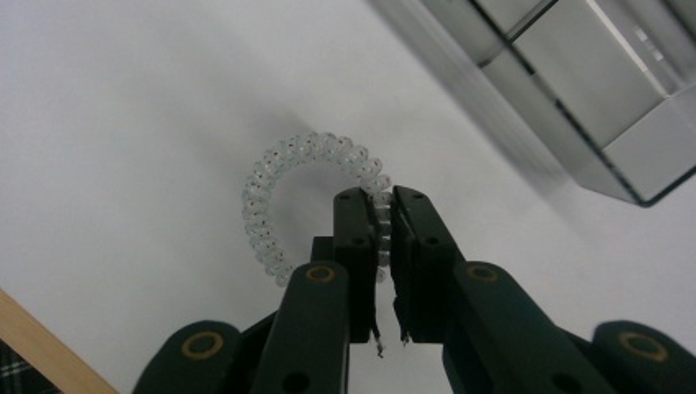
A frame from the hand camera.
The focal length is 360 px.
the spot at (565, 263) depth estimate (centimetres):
15.6
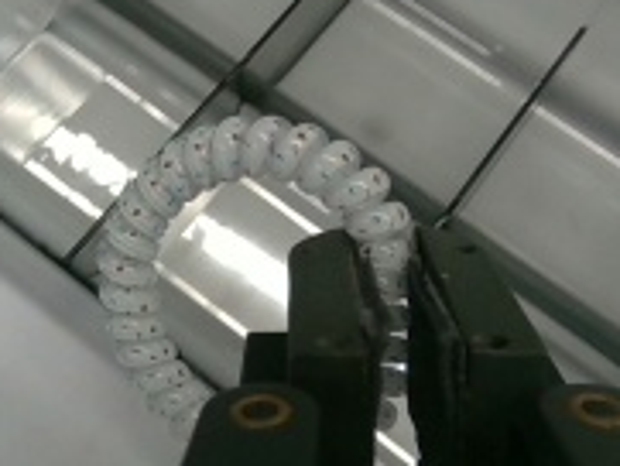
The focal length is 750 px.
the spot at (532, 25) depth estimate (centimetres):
19.6
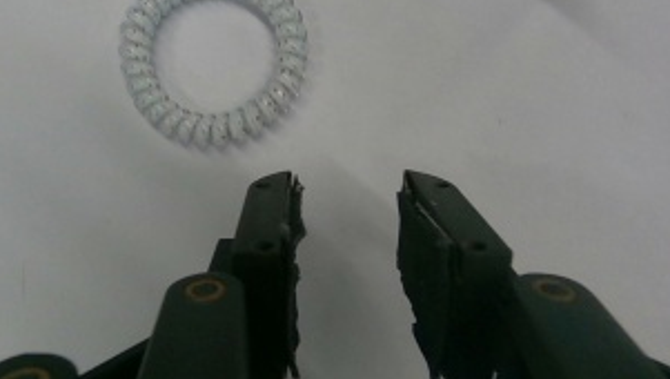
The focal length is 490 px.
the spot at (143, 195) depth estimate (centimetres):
13.8
